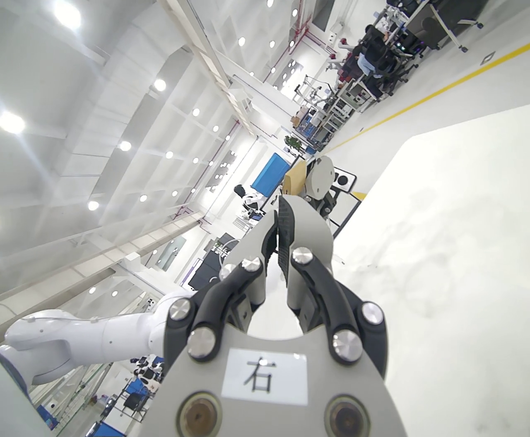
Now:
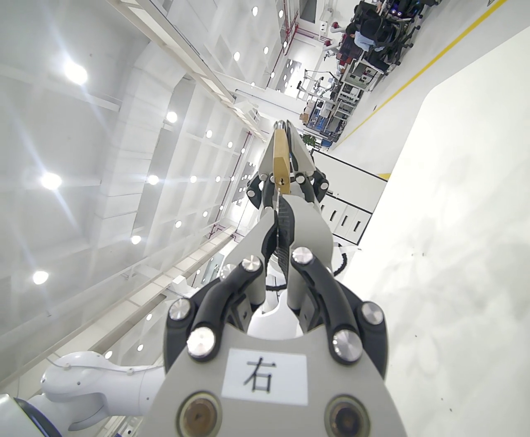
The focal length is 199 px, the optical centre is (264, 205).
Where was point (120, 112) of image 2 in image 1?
[105, 67]
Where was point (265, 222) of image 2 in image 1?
moved
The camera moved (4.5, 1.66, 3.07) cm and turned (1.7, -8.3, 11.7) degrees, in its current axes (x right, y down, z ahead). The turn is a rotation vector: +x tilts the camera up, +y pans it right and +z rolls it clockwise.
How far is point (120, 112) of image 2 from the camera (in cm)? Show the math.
Same point in image 1: (105, 67)
Lens distortion: too large to triangulate
Depth by eye: about 321.6 cm
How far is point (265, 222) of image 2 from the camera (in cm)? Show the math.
Same point in image 1: it moved, so can't triangulate
Depth by eye: about 13.1 cm
